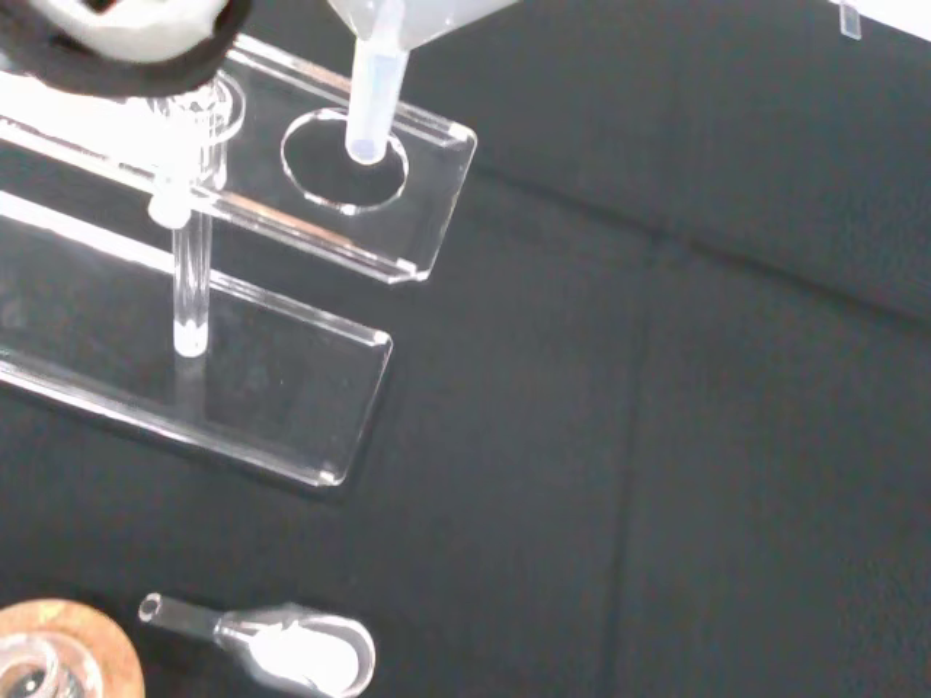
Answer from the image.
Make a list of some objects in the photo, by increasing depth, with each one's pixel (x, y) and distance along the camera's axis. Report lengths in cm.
- clear glass tube: [192, 243], 39.7 cm
- clear acrylic stand: [284, 387], 47.7 cm

